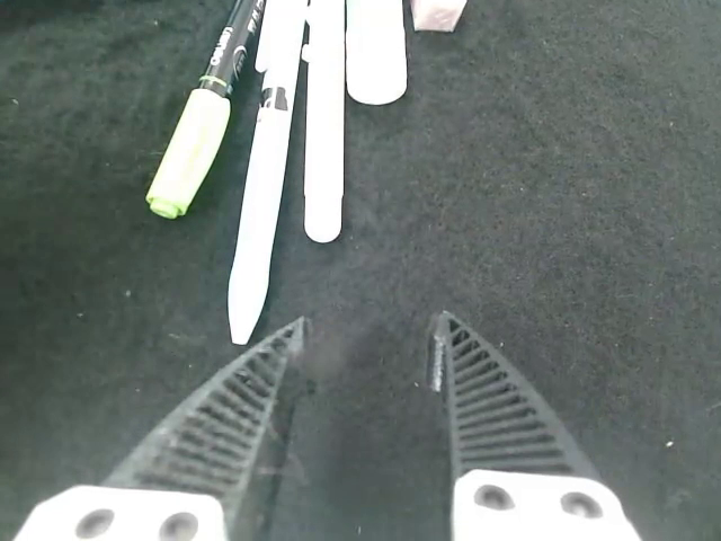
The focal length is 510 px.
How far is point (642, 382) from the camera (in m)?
0.17
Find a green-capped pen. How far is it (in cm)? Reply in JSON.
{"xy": [188, 147], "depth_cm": 15.6}
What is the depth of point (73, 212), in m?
0.15
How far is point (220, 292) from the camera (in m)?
0.15
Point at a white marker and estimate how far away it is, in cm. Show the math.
Location: (374, 45)
Edge pixels: (346, 52), (404, 52)
Span in pixels = 404 - 346 = 58 px
Physical span ~ 2.0 cm
Distance from the camera = focal length * physical span / span in pixels = 510 * 2.0 / 58 = 17.6 cm
